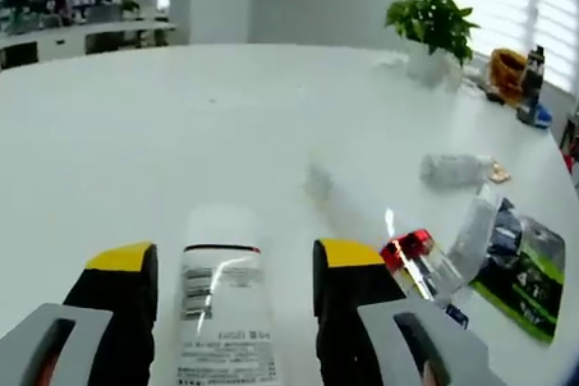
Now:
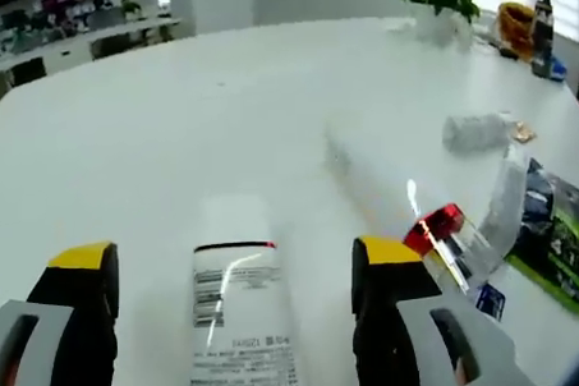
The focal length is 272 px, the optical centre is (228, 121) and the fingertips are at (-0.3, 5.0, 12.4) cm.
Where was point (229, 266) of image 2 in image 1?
[219, 265]
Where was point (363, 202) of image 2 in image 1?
[340, 225]
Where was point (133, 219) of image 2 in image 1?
[123, 215]
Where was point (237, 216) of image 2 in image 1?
[226, 222]
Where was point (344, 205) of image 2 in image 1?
[321, 225]
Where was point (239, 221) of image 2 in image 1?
[226, 228]
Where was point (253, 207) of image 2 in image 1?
[238, 219]
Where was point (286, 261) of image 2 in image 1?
[267, 269]
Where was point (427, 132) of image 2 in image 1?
[406, 167]
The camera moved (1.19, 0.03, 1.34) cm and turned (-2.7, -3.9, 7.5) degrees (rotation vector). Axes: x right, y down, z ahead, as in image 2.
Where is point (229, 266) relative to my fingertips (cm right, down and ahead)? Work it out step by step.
In image 1: (219, 265)
Lens distortion: significant, but it mostly cancels in the depth
Corrected for the turn = (219, 265) rotated by (2.7, 3.9, -7.5) degrees = (255, 248)
Parallax in x = 255 - 229 = 26 px
Pixels from centre = 255 - 228 = 27 px
Depth = (focal length * move right - pixels from centre * move ahead) / parallax = (272 * 1.19 - 27 * 1.34) / 26 = (323.68 - 36.18) / 26 = 287.5 / 26 = 11.1 cm
Right of the camera: about 0.1 cm
Down from the camera: about 6.6 cm
Offset = (right, down, depth) - fingertips = (0.1, 6.6, 11.1) - (-0.3, 5.0, 12.4) = (0.4, 1.6, -1.3) cm
Would closing now pinch that exact spot? maybe
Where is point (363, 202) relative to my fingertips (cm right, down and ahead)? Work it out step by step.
In image 1: (340, 225)
Lens distortion: too large to triangulate
Depth: about 15.8 cm
Right of the camera: about 9.0 cm
Down from the camera: about 5.4 cm
Offset = (right, down, depth) - fingertips = (9.0, 5.4, 15.8) - (-0.3, 5.0, 12.4) = (9.3, 0.4, 3.4) cm
Would closing now pinch that exact spot? no
